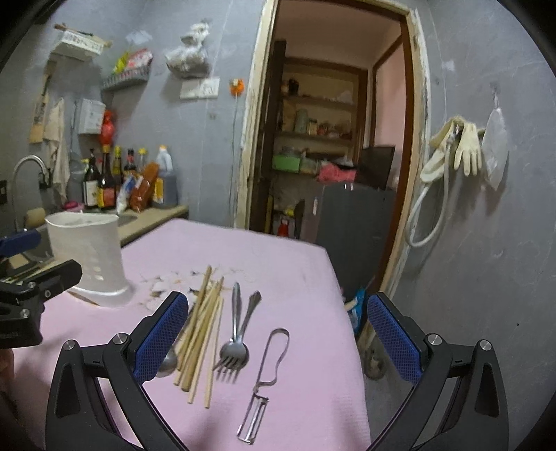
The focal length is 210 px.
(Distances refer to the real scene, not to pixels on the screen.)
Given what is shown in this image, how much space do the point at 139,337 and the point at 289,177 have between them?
2.077 metres

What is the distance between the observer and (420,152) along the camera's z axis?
0.702 m

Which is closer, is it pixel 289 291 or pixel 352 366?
pixel 352 366

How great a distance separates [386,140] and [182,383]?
5.688 feet

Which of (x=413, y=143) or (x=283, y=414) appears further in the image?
(x=413, y=143)

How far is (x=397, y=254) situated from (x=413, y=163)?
0.410m

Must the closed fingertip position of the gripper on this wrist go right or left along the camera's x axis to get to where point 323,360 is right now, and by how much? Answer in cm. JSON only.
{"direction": "right", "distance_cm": 5.6}

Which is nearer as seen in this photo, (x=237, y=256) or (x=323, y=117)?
(x=237, y=256)

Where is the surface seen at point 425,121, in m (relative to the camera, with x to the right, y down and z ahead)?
(0.642, -0.472, 0.655)

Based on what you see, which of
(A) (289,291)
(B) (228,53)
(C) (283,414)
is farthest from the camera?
(B) (228,53)

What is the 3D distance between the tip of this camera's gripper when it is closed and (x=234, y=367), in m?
0.142

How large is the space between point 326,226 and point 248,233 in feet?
2.303

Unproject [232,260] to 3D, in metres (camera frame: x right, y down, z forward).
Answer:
(-0.091, 0.061, 0.445)

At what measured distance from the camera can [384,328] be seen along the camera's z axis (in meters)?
0.082

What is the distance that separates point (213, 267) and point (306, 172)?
1.718 m

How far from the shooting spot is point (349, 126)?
73.23 inches

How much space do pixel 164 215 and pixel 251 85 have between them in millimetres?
596

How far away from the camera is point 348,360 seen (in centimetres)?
21.8

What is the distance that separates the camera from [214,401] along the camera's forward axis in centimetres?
15.2

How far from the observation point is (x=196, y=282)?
34.7 centimetres

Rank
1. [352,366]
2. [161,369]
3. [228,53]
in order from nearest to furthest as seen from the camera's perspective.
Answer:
[161,369], [352,366], [228,53]

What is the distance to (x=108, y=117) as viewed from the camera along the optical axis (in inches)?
26.29

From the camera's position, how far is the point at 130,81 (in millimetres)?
610

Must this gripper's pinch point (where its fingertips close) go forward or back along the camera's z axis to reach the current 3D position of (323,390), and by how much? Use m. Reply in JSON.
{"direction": "forward", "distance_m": 0.047}

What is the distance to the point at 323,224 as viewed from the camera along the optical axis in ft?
3.911

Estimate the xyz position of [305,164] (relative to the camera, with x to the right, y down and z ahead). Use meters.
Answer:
(0.282, -0.638, 1.940)

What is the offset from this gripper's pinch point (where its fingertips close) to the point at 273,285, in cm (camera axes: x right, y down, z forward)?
(-0.5, 6.1, 24.7)
